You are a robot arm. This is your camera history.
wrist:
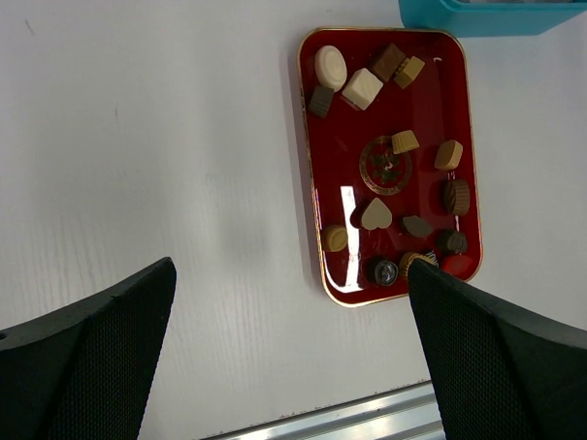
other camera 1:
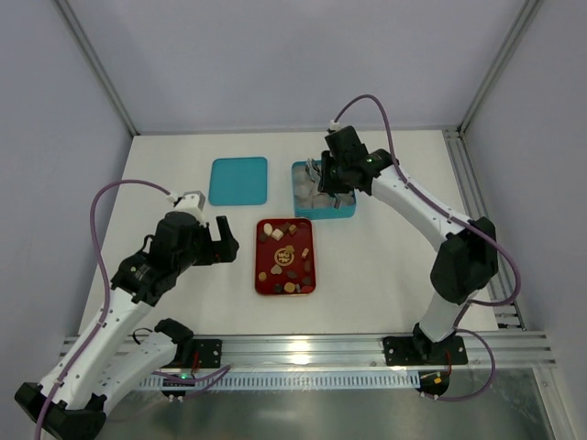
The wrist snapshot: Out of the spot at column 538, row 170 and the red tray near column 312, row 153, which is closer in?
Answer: The red tray near column 312, row 153.
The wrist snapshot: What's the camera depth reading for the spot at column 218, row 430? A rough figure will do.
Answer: 32 cm.
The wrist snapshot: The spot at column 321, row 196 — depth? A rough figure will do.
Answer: 33 cm.
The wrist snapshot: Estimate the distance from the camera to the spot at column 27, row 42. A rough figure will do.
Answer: 27 cm.
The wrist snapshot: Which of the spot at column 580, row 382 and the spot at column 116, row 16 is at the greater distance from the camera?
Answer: The spot at column 116, row 16.
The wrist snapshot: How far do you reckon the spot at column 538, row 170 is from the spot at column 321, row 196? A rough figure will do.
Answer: 25 cm.
